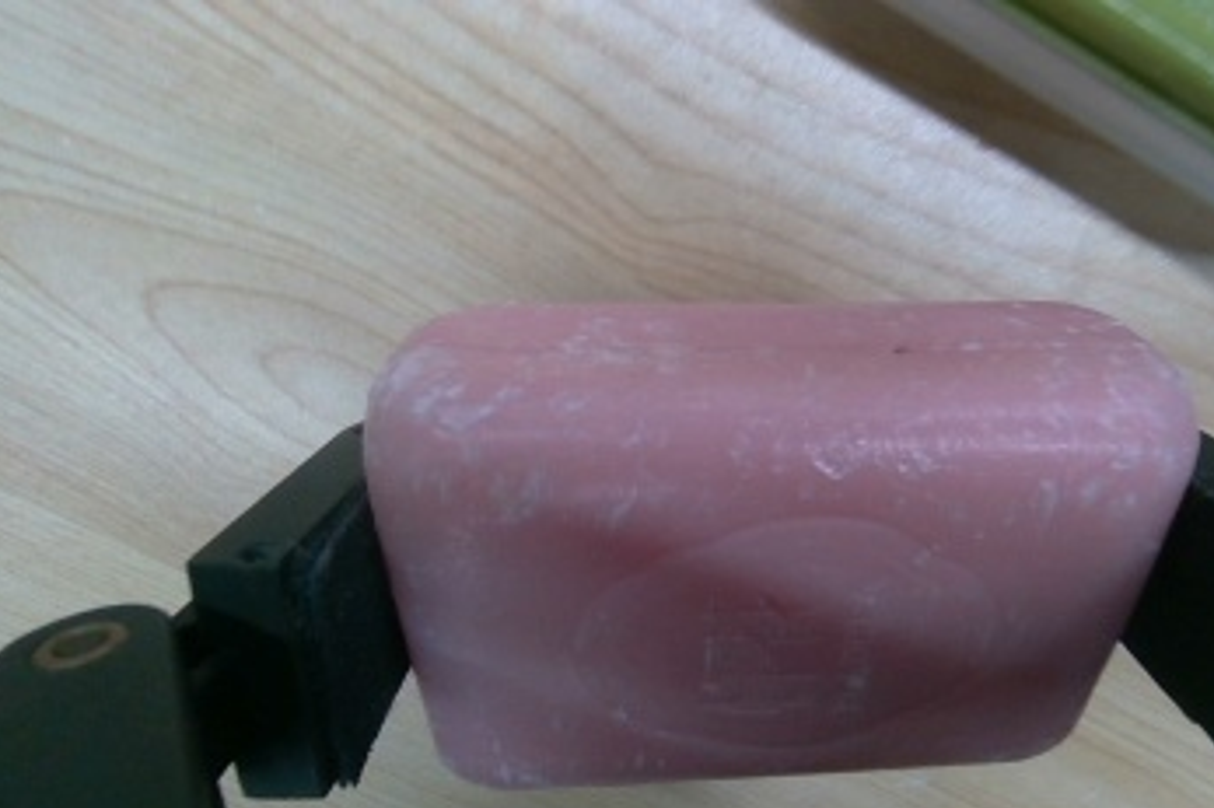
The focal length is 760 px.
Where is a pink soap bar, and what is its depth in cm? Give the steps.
Location: (771, 529)
Edge pixels: (385, 550), (1162, 530)
Apparent size = √((1162 - 385)² + (550 - 530)²) = 777 px
Real size ≈ 7.0 cm
Depth = focal length × real size / apparent size = 760 × 7.0 / 777 = 6.8 cm
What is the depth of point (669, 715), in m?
0.075
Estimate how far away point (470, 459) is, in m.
0.060
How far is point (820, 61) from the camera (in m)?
0.123
